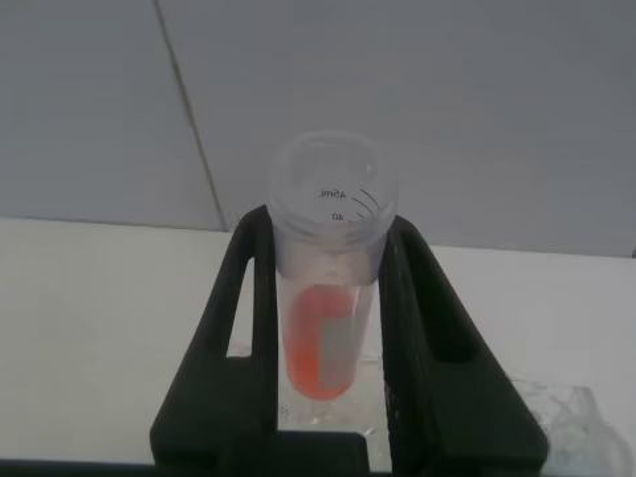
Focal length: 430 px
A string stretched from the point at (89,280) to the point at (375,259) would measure 0.43 meters.
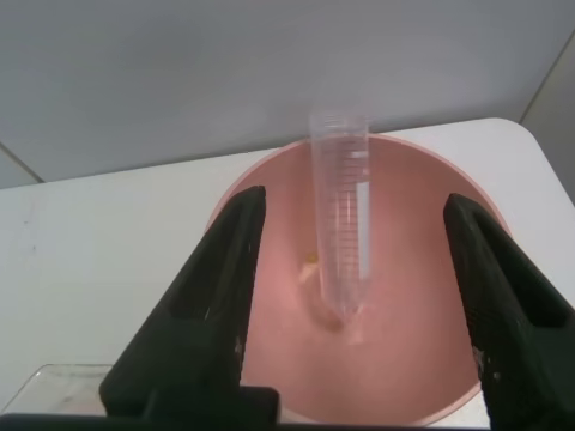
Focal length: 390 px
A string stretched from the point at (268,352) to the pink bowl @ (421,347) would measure 0.08 meters.
